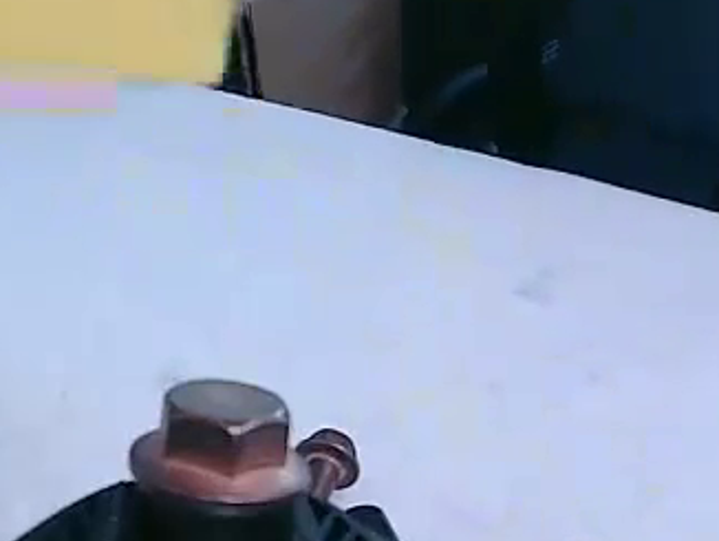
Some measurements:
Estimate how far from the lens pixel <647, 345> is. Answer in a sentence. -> The z-distance from the camera to pixel <647, 345> is 14.5 in.
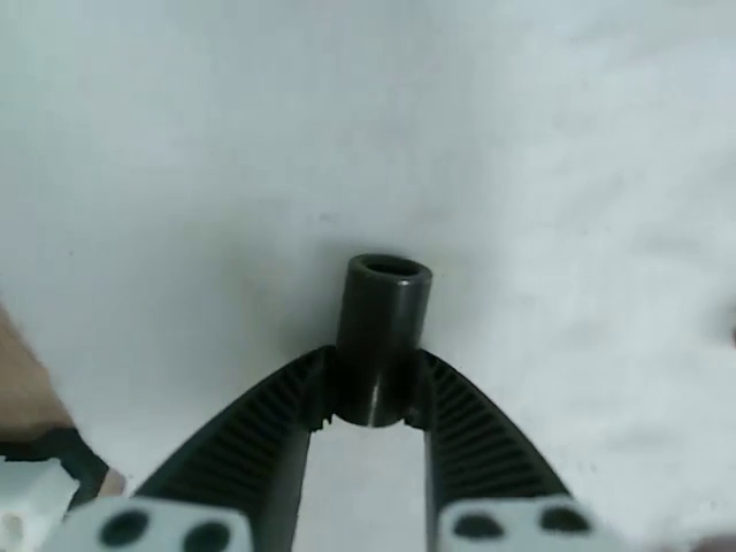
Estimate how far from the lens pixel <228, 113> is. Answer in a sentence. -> The z-distance from the camera to pixel <228, 113> is 4.1 in.
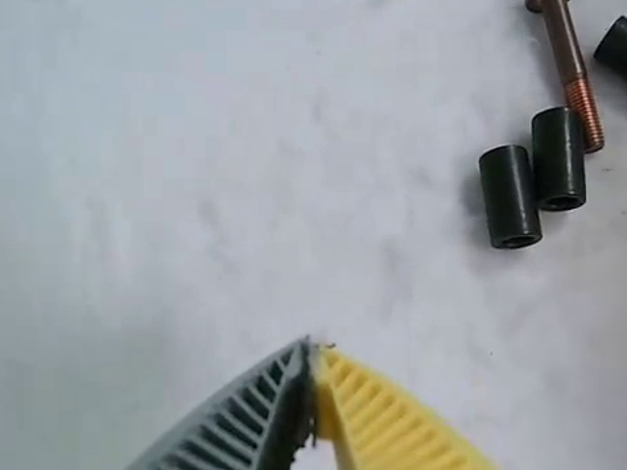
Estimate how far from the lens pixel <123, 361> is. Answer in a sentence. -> The z-distance from the camera to pixel <123, 361> is 8.6 in.
